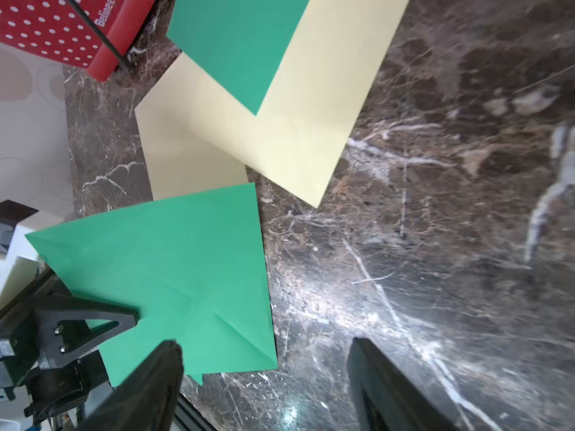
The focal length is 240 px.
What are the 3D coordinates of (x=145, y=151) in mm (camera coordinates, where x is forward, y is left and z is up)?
(362, 227, 95)

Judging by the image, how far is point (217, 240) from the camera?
21.0cm

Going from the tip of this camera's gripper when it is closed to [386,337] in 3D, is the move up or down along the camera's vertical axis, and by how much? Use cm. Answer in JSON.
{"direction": "down", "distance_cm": 4.0}

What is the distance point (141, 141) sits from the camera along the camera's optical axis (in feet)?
1.192

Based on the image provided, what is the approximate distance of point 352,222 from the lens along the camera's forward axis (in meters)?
0.204

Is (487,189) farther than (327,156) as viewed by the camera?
No

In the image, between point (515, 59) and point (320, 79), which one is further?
point (320, 79)

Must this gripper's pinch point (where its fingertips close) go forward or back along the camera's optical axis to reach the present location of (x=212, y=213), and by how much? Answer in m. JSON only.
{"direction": "forward", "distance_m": 0.105}

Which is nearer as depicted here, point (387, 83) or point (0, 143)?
point (387, 83)

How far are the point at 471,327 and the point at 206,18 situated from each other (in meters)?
0.359

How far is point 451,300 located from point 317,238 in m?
0.101

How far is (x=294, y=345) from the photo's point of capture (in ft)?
0.814

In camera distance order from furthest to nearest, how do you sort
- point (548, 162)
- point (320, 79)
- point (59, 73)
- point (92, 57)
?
point (59, 73) > point (92, 57) > point (320, 79) > point (548, 162)

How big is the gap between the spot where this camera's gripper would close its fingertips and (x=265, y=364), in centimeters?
19.5

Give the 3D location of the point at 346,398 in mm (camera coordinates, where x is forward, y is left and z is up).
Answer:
(224, -52, -154)

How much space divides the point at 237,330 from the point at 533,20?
0.963ft

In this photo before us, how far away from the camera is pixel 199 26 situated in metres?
0.271

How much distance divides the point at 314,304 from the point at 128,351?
193 millimetres

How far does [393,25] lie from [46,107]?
0.762 m

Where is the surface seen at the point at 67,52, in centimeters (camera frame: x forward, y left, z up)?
(31.6, 31.7, 21.9)

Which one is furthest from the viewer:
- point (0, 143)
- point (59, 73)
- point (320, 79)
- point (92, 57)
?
point (59, 73)

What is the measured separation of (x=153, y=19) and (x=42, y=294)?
342mm

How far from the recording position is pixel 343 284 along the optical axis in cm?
21.4

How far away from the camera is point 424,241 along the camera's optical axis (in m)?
0.180

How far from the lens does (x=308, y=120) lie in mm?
214

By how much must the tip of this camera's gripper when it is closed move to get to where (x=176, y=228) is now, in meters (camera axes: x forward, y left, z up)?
(0.101, 0.085, 0.040)

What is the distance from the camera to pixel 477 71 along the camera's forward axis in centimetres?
15.6
